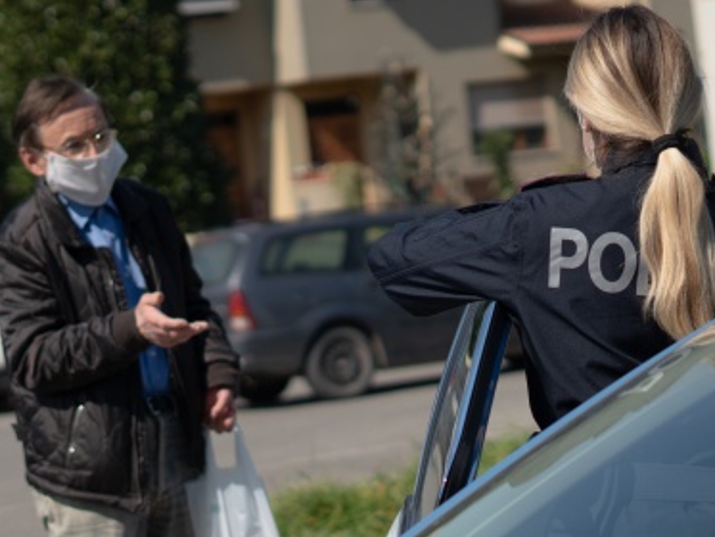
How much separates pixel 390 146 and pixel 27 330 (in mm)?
30791

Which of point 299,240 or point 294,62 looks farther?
point 294,62

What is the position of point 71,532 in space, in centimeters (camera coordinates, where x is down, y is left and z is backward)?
(63, 68, -486)

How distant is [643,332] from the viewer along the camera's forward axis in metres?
3.21

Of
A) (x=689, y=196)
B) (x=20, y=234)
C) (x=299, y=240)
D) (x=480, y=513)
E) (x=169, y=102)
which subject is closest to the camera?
(x=480, y=513)

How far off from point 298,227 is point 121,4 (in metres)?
14.9

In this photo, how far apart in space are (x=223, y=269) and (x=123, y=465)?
13.5 m

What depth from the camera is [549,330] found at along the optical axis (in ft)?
10.6

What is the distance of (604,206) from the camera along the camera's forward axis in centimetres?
321

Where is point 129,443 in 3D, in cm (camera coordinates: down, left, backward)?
(42, 54, -485)

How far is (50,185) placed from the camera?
489 cm

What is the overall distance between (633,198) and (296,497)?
602 cm

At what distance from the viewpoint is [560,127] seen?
1546 inches

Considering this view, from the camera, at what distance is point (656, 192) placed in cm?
314

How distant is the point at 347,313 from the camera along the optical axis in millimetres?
18321

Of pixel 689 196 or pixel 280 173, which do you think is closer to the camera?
pixel 689 196

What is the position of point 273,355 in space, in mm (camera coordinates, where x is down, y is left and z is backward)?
(779, 747, -17952)

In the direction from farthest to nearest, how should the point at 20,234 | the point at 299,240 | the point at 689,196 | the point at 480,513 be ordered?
the point at 299,240 > the point at 20,234 > the point at 689,196 > the point at 480,513

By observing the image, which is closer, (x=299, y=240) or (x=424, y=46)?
(x=299, y=240)

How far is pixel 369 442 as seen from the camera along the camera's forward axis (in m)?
13.9

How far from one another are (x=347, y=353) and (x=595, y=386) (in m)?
15.3

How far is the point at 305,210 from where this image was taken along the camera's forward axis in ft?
120

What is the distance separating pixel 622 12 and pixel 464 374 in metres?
0.68
